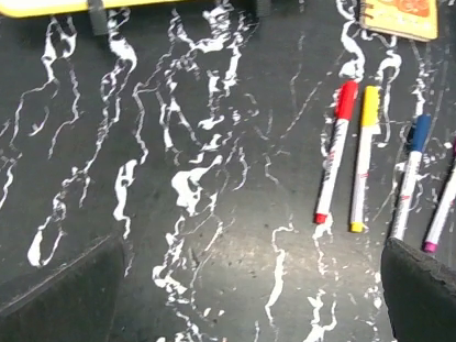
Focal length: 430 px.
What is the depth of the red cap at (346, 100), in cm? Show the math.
True size ≈ 3.8 cm
Edge pixels: (342, 118), (351, 81)
Size in pixels = √((351 - 342)² + (118 - 81)²) = 38 px
Distance from the camera = focal length × true size / size in pixels = 430 × 3.8 / 38 = 43.0 cm
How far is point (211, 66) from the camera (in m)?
0.400
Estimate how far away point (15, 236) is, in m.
0.341
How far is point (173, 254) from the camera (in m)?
0.359
